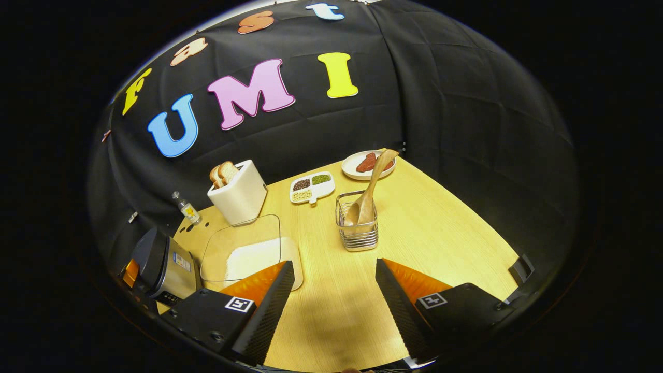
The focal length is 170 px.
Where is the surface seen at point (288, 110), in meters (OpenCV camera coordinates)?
(-0.195, -0.400, 0.637)

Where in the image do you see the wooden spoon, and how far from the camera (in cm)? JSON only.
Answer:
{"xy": [370, 186], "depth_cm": 31.8}

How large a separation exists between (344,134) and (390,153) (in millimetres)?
544

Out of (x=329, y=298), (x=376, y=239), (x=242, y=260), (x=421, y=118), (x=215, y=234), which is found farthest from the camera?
(x=421, y=118)

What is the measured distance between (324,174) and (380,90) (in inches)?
24.24

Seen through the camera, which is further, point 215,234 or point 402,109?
point 402,109

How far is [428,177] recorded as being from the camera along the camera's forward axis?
465 millimetres

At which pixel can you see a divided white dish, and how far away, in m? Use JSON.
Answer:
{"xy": [312, 187], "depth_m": 0.572}

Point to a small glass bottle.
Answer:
(186,208)

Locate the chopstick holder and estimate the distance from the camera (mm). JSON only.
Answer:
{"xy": [357, 228], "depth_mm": 297}

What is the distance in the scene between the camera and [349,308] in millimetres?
222

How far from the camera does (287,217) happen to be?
0.483 m

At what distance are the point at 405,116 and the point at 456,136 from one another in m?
0.328

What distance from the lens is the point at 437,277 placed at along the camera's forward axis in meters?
0.221

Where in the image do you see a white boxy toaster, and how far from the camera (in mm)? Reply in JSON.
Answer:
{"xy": [239, 196], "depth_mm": 451}

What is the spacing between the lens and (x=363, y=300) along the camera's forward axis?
0.231 m

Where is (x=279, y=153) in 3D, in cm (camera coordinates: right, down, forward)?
(-24.2, -19.6, 72.2)

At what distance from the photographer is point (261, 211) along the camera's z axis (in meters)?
0.547

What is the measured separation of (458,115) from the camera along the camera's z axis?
53.1 centimetres

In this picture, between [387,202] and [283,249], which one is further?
[387,202]

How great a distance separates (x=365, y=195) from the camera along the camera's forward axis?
32.1 centimetres

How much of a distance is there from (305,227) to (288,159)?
1.458 ft

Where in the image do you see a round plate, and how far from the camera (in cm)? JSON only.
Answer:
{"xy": [351, 169], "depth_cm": 61.8}
